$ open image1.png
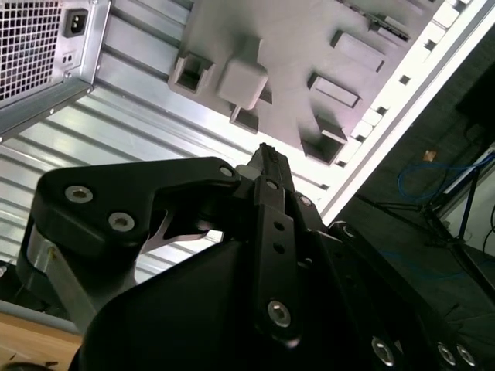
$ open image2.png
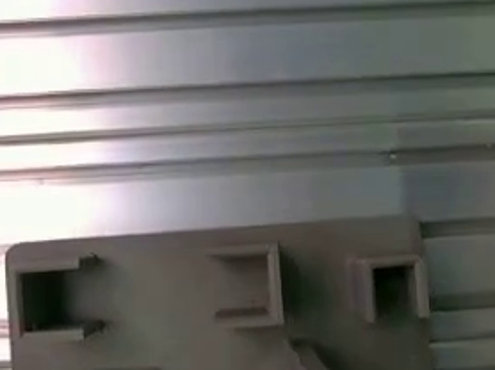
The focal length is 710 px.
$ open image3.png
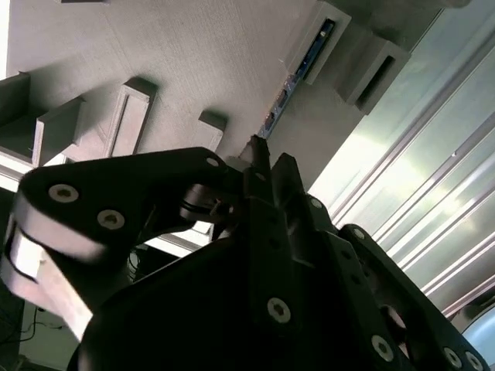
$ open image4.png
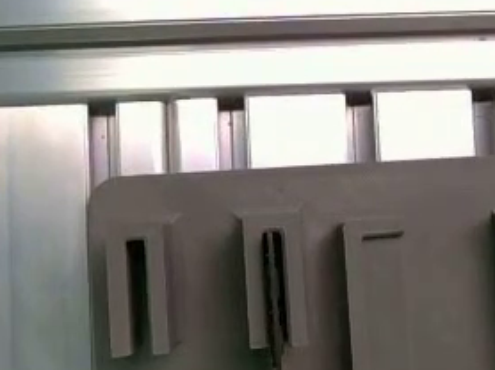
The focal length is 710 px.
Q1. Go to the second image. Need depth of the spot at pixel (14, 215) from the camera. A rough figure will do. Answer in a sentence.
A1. It's roughly 37cm from the lens.

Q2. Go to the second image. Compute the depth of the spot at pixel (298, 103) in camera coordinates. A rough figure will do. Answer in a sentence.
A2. Its depth is about 38cm.

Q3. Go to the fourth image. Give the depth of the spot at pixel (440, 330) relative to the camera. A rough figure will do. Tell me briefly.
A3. Close to 21cm.

